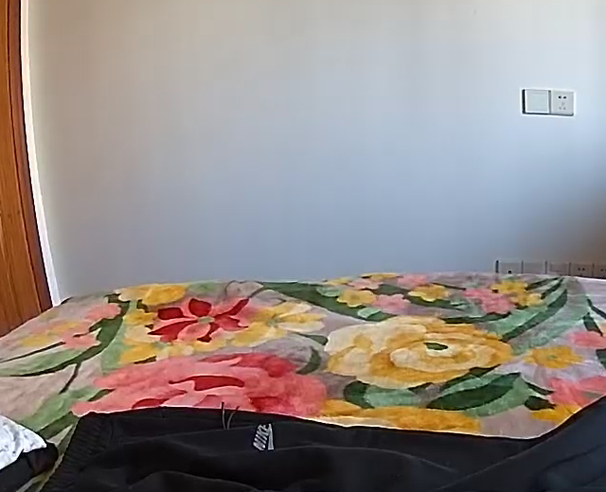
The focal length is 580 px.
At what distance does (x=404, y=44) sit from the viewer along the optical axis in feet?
6.009

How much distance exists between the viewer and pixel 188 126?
204.4 cm

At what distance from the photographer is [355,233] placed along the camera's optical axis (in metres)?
2.034

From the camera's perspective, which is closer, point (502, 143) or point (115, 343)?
point (115, 343)

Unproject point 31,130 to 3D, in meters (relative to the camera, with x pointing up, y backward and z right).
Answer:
(0.529, -2.168, -1.098)

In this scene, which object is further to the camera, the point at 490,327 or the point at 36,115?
the point at 36,115

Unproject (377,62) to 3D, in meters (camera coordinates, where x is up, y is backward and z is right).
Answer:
(0.614, -1.867, 0.215)

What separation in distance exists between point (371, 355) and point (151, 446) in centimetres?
39.1

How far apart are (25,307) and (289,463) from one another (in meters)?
1.890

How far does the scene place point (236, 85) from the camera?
197.3 cm

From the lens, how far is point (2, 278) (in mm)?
2004

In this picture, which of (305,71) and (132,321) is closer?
(132,321)

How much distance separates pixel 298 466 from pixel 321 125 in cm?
154.6

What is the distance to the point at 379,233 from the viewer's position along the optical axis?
2016 mm

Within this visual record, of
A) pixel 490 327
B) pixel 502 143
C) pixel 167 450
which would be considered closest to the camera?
pixel 167 450

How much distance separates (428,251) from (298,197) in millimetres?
485

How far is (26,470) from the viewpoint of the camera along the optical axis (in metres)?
0.618

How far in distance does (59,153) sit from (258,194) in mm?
848

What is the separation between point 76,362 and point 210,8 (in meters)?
1.379

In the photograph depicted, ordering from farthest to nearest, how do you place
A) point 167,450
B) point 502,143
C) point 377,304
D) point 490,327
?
1. point 502,143
2. point 377,304
3. point 490,327
4. point 167,450

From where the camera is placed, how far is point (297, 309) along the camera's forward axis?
111.3 cm

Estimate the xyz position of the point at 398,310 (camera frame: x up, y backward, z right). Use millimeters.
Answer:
(-118, -1058, 174)

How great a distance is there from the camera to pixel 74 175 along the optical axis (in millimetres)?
2186
